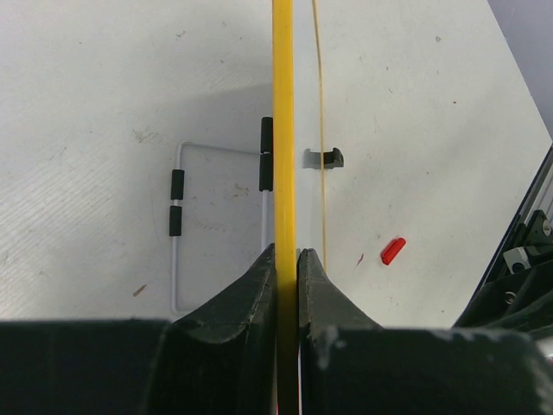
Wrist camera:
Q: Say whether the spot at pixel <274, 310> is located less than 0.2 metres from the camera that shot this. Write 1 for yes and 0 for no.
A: 1
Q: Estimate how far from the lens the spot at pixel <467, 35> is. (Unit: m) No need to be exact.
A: ~0.58 metres
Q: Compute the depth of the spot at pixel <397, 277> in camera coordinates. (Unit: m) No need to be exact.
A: ~0.46 metres
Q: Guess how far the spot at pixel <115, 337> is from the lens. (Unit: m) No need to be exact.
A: ~0.03 metres
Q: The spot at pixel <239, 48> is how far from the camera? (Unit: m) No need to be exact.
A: ~0.38 metres
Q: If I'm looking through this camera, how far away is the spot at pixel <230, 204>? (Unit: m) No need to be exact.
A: ~0.36 metres
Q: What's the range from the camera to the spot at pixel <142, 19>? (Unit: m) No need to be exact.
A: ~0.33 metres
